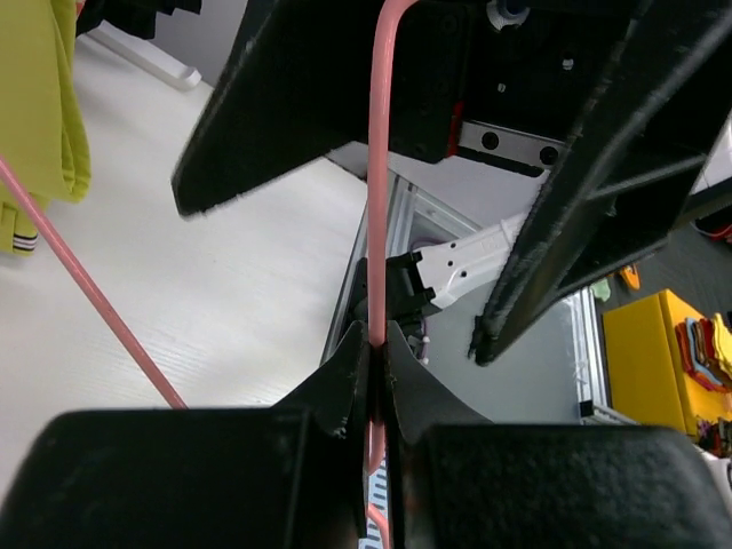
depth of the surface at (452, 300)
About 51.8 cm
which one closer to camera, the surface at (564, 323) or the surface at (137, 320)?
The surface at (137, 320)
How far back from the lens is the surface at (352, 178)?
About 75.1 cm
